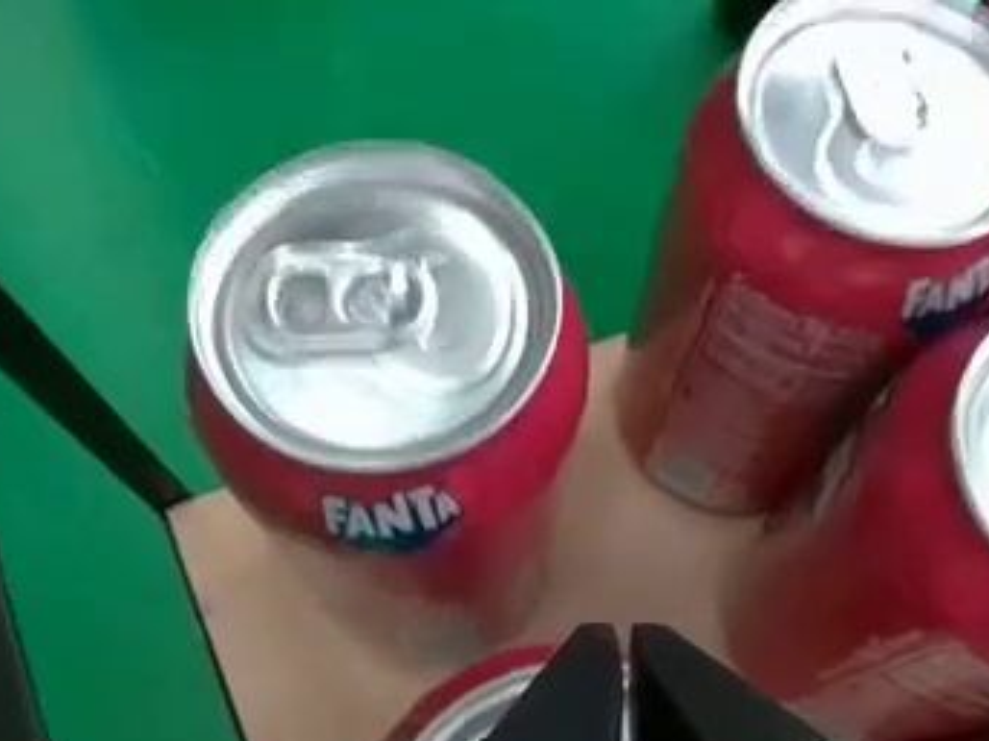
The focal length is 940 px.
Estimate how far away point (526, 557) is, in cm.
18.3
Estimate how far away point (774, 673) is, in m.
0.220
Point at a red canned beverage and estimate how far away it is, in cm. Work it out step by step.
Location: (875, 139)
Opposite edges: (669, 210), (985, 301)
Size in pixels = sqrt((985 - 669)^2 + (301 - 210)^2) = 329 px
Physical size ≈ 5.7 cm
Distance = focal length * physical size / size in pixels = 940 * 5.7 / 329 = 16.3 cm
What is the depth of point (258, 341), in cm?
13.4
